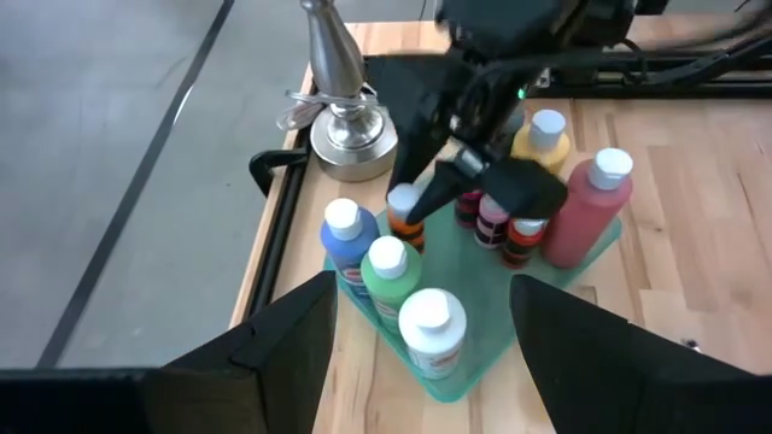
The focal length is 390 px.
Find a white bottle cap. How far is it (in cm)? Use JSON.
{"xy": [387, 253], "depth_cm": 28.7}
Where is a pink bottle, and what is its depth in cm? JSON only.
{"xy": [598, 181], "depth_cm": 31.3}
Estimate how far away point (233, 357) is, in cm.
6.2
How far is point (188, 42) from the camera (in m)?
2.09
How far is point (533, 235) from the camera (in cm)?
37.3
